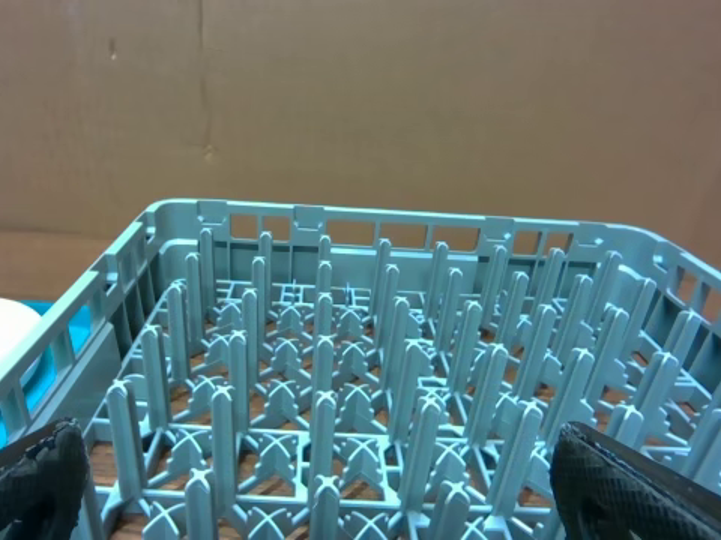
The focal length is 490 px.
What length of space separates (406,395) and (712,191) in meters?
0.51

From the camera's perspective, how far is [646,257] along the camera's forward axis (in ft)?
1.45

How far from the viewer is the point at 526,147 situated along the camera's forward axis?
22.27 inches

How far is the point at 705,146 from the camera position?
1.878 ft

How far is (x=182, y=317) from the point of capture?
1.093 ft

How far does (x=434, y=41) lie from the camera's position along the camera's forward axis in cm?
51.3

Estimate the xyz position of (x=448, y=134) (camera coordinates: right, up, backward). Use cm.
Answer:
(9.7, 15.3, -55.6)

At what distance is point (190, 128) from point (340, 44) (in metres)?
0.19

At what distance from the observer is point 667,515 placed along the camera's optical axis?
69 mm

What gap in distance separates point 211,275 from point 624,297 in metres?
0.36

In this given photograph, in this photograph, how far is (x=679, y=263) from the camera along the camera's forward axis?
40.2 cm

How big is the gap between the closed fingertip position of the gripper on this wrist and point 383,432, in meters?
0.24

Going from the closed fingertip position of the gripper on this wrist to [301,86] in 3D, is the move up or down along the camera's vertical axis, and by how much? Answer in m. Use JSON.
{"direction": "up", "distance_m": 0.236}

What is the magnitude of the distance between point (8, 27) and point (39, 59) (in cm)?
4.2

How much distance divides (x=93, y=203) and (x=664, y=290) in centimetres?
60.8

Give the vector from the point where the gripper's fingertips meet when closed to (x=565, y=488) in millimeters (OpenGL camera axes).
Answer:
(47, -6, 1)

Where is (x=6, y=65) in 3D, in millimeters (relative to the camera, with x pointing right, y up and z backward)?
(-396, 230, -507)

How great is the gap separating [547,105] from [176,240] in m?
0.42

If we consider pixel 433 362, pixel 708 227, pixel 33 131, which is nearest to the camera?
pixel 433 362

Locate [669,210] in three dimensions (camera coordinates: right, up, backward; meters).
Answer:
(0.363, 0.070, -0.606)

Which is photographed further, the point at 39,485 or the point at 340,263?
the point at 340,263

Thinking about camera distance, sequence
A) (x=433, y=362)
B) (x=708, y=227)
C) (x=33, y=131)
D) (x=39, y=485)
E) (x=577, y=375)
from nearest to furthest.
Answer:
(x=39, y=485) → (x=577, y=375) → (x=433, y=362) → (x=33, y=131) → (x=708, y=227)

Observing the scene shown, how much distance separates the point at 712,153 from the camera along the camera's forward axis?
1.890 ft

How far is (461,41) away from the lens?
51.4 centimetres

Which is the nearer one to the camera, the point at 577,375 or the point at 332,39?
the point at 577,375

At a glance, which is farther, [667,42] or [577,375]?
[667,42]

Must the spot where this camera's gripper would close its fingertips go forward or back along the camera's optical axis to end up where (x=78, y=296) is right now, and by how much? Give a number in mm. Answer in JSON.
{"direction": "forward", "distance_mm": 176}
